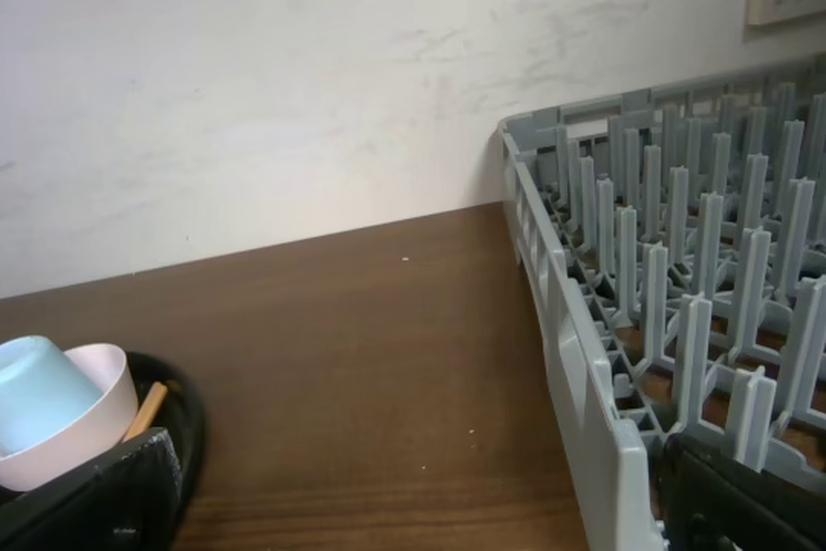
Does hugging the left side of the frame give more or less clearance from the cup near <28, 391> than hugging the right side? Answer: Less.
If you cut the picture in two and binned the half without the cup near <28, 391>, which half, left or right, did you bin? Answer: Right.
